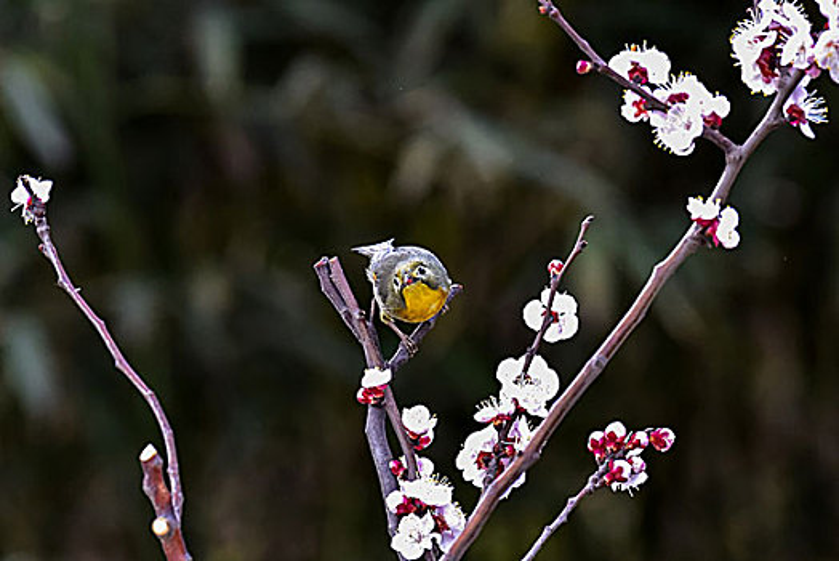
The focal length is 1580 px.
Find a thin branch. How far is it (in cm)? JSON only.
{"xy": [540, 339], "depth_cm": 81.0}
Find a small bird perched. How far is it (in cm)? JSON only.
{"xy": [405, 282], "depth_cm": 87.8}
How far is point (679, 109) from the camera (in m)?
0.790
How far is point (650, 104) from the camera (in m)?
0.794
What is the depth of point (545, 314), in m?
0.820
